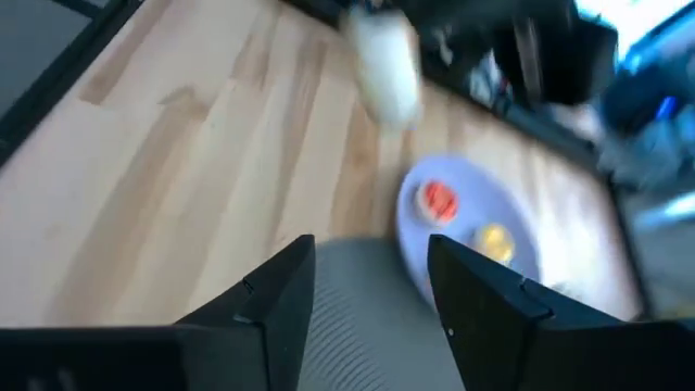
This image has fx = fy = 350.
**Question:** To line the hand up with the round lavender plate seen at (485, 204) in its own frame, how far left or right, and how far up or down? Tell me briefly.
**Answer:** Go 154 millimeters to the right and 102 millimeters down.

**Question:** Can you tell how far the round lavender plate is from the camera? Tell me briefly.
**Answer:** Around 418 millimeters.

